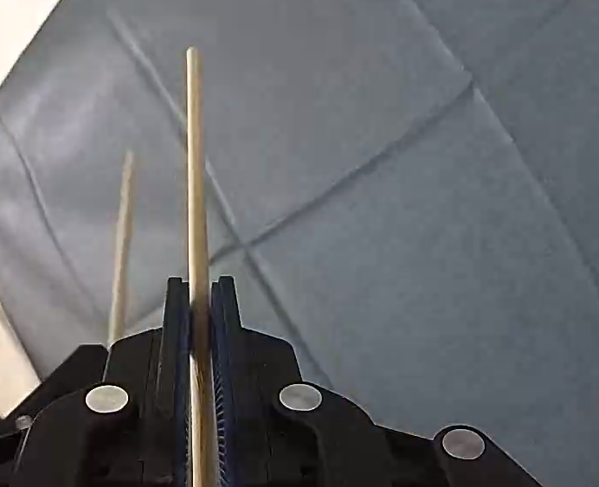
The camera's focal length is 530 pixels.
depth to the point at x=288, y=8 (mm): 346
the point at x=309, y=199 depth (from camera) (mm): 374
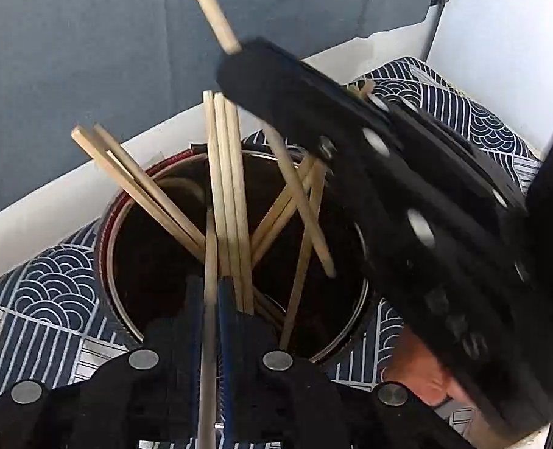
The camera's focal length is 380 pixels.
depth to the point at x=212, y=234 (mm): 149
the point at x=319, y=100 depth (from camera) (mm): 99
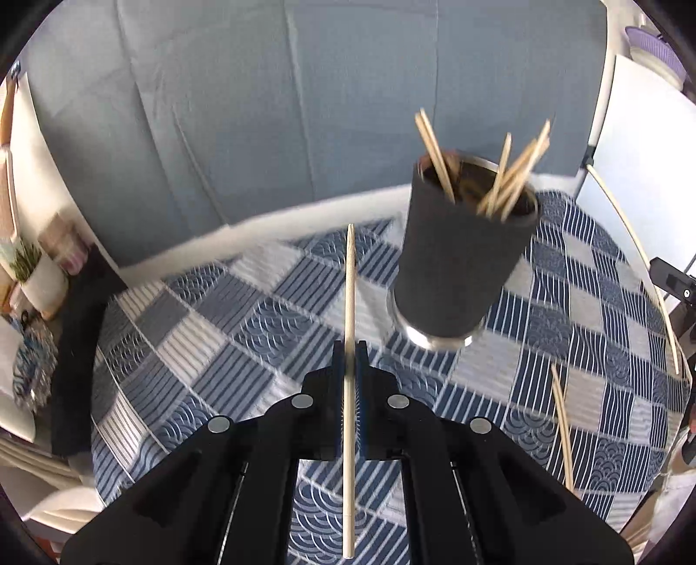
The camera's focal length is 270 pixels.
depth to the point at x=230, y=152 (mm): 304
the point at x=250, y=340 depth (from camera) (mm): 274
